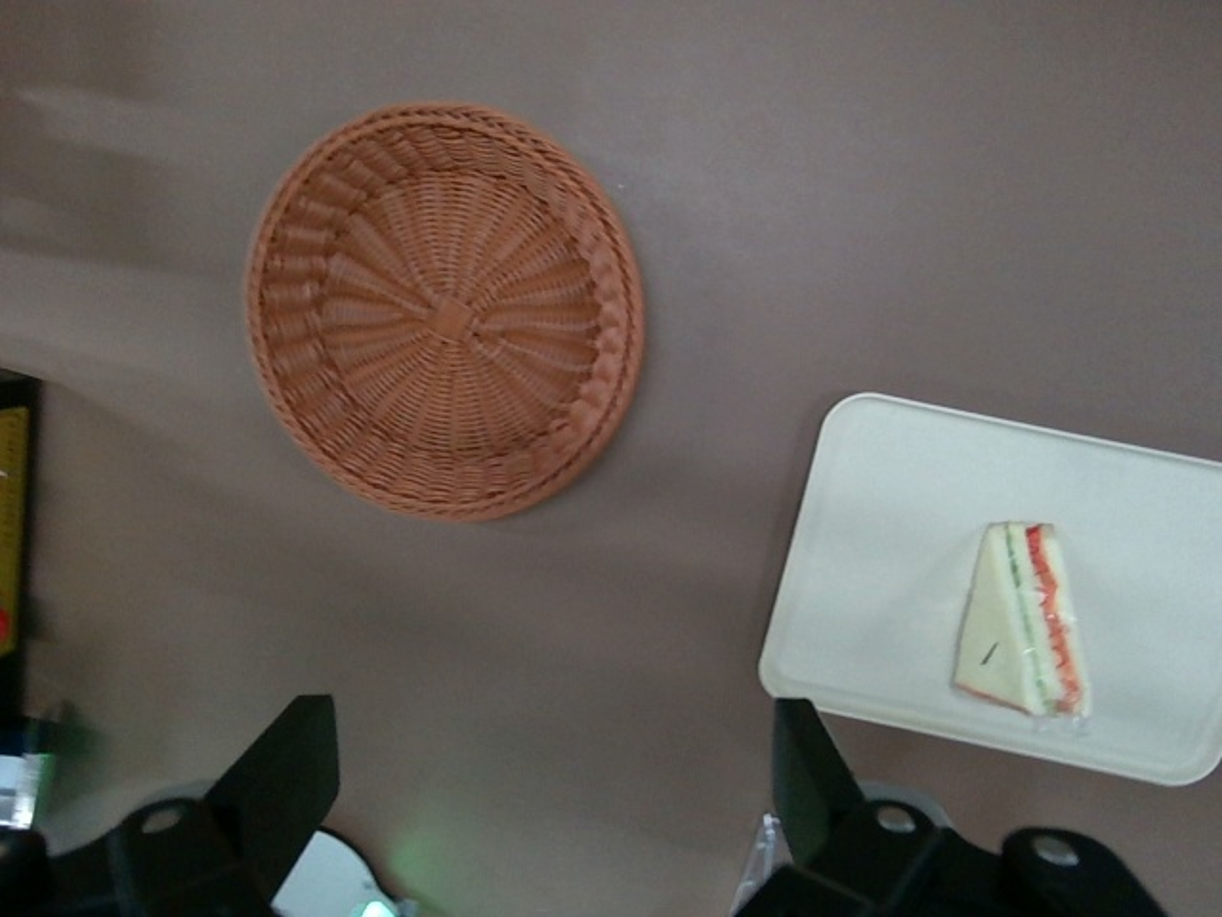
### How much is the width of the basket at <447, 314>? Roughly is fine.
29 cm

